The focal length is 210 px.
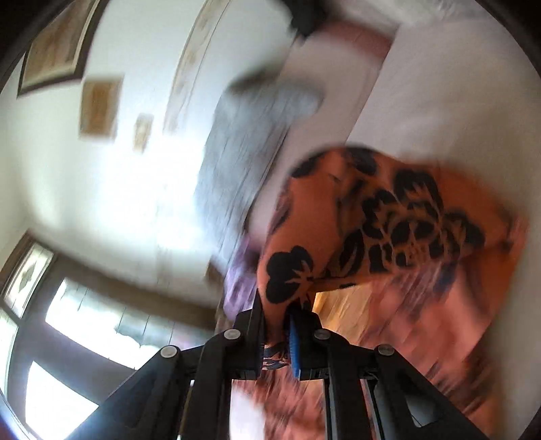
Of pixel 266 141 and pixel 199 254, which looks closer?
pixel 266 141

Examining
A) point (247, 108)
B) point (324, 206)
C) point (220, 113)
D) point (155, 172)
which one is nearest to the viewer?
point (324, 206)

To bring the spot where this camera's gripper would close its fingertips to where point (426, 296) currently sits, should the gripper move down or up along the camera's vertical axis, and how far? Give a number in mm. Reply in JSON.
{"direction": "down", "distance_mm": 22}

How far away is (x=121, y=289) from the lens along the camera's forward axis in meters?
1.191

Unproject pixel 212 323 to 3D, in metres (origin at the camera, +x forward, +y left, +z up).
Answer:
(1.348, 0.440, -0.602)

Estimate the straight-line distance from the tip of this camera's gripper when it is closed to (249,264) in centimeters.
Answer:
65.2

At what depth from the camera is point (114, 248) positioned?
119.9 cm

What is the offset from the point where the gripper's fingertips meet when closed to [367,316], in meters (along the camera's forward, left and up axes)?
(0.106, -0.118, -0.064)

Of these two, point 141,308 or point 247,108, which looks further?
point 141,308

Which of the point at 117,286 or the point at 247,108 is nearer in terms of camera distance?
the point at 247,108

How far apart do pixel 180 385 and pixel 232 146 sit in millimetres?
550

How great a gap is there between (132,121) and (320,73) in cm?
82.4

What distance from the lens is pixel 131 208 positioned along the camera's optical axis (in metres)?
0.990

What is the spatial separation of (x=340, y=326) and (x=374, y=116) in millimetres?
398

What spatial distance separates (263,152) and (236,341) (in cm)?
49.2

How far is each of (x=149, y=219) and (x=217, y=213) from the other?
26.97 inches

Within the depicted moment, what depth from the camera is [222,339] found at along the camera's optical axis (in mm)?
69

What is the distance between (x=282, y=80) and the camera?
434mm

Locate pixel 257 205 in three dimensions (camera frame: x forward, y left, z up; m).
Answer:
(0.630, 0.054, 0.100)

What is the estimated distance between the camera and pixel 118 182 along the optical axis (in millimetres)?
871

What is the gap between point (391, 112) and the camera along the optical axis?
0.283 metres

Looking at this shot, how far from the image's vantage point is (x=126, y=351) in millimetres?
938

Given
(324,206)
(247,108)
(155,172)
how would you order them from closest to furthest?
(324,206) < (247,108) < (155,172)

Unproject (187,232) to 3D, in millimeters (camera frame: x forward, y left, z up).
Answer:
(1110, 498, 32)

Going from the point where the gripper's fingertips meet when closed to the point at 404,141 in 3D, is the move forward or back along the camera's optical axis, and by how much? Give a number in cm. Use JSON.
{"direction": "forward", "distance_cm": 11.6}

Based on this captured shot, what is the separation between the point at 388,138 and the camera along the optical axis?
0.934ft

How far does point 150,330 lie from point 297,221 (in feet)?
4.763
